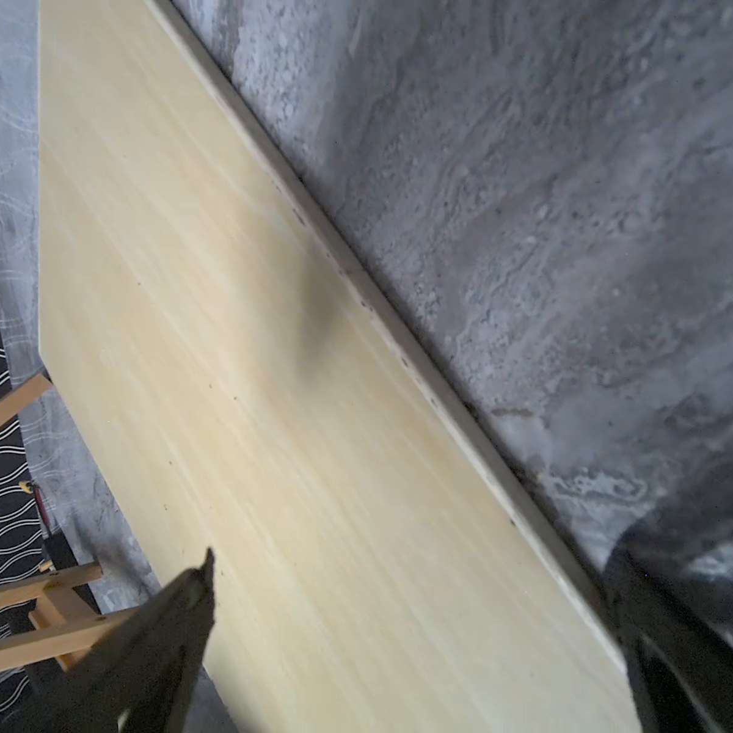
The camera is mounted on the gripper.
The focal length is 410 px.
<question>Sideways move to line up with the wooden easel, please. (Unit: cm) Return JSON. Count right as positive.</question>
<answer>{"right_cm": -24.5}</answer>
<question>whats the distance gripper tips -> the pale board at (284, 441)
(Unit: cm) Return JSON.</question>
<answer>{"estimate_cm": 7.5}</answer>
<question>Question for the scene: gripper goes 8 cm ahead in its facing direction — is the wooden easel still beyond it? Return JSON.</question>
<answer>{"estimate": true}</answer>
